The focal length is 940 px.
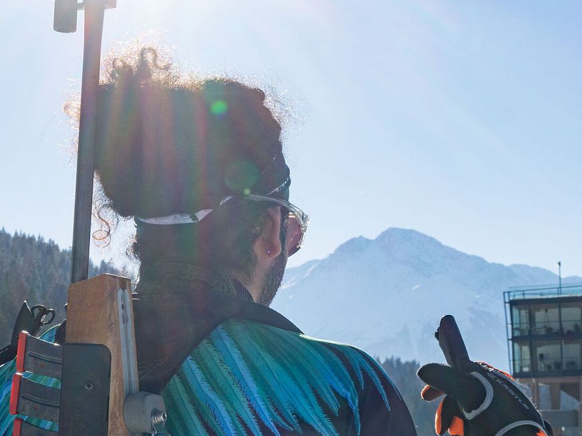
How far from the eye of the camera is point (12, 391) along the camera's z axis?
1.26 metres

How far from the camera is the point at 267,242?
5.52 feet

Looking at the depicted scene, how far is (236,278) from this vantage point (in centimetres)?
162

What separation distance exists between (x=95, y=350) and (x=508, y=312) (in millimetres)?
49464

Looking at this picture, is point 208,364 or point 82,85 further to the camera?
point 82,85

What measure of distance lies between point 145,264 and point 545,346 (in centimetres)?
5134

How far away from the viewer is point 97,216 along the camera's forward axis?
1.89 meters

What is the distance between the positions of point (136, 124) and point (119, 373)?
57cm

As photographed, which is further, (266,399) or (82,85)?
(82,85)

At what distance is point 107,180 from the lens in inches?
66.9

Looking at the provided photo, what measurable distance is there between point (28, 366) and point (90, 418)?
11 cm

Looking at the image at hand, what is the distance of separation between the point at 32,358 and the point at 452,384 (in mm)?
799

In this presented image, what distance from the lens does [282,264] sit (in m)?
1.78

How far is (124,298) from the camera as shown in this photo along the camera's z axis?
1.30 m

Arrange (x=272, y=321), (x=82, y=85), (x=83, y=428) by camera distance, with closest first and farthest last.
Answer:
1. (x=83, y=428)
2. (x=272, y=321)
3. (x=82, y=85)

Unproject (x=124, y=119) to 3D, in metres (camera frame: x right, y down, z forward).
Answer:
(-0.30, -0.18, 1.71)

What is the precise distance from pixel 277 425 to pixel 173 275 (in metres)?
0.34

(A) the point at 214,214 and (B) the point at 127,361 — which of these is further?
(A) the point at 214,214

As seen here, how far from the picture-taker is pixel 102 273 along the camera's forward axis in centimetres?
131

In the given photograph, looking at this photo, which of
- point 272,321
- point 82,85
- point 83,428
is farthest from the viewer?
point 82,85

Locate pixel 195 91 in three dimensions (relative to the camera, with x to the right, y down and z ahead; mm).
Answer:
(-165, -218, 1655)

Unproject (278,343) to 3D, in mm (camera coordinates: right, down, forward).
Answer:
(-19, 192, 1429)

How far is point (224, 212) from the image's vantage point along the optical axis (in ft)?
5.31
